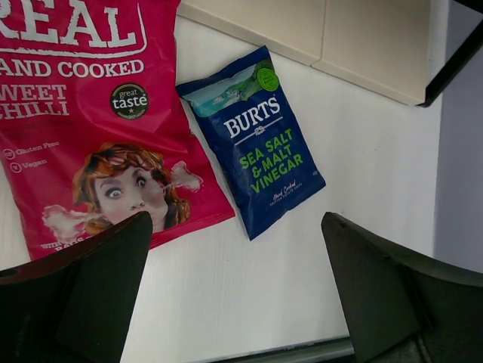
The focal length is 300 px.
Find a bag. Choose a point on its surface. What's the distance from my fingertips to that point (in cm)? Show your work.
Where the fingertips would meet: at (238, 222), depth ≈ 14.9 cm
Bag: at (245, 117), depth ≈ 32.8 cm
Forward = object depth − fingertip depth = 32.8 − 14.9 = 17.9 cm
Right of the fingertips ≈ 0.5 cm
Down from the fingertips ≈ -9.3 cm
Straight-line distance = √(forward² + right² + down²) = √(17.9² + 0.5² + (-9.3)²) = 20.2 cm
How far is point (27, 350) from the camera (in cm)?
6.8
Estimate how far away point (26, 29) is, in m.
0.21
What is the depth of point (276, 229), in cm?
38.4
